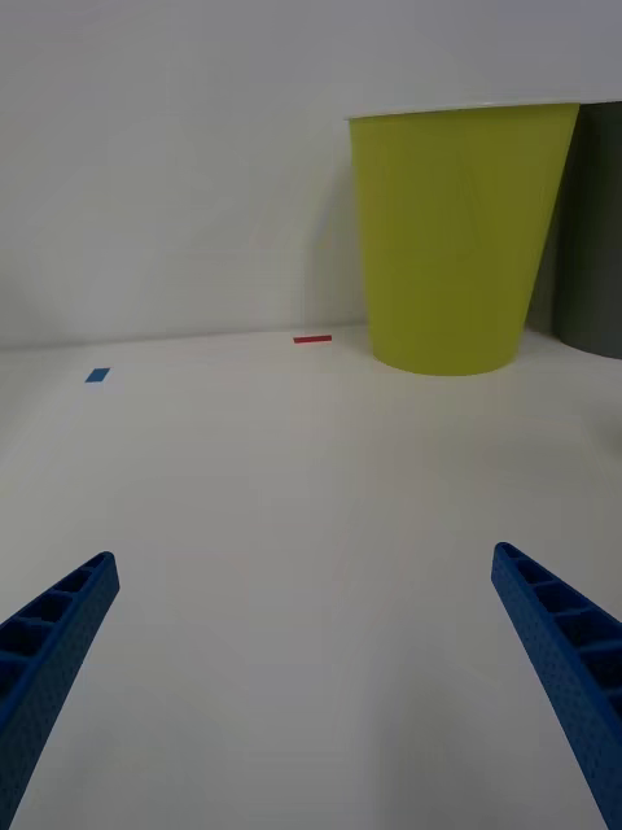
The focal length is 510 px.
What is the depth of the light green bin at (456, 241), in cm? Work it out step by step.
Real size ≈ 23.5 cm
Opposite edges: (463, 109), (484, 373)
Size in the image = sqrt((484 - 463)^2 + (373 - 109)^2) = 265 px
Distance from the camera = focal length * real size / size in the image = 510 * 23.5 / 265 = 45.2 cm
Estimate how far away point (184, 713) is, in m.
0.224
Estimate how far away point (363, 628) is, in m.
0.256
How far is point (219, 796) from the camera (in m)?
0.195
